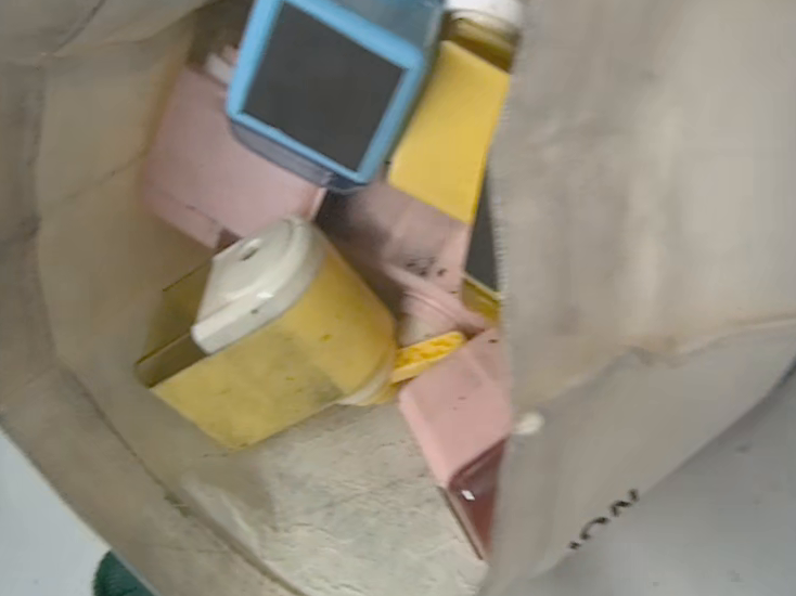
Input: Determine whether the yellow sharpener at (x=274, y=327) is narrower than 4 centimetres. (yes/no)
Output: no
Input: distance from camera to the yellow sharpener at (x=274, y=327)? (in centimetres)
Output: 27.0
